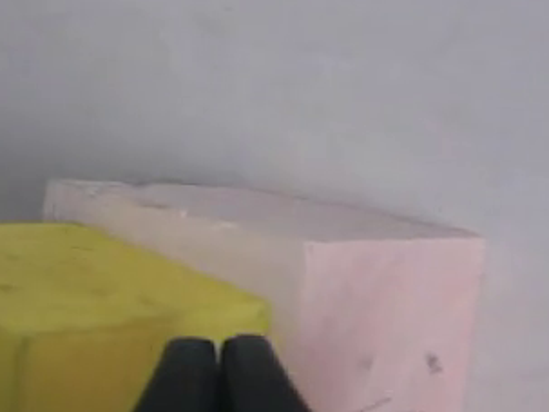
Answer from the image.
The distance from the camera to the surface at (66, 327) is 13.7 centimeters.
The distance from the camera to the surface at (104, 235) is 20.2 centimeters.
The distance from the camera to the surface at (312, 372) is 17.6 centimeters.
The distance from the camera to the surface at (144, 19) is 31.0 centimeters.
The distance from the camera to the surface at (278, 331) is 17.4 centimeters.
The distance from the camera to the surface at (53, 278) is 16.0 centimeters.
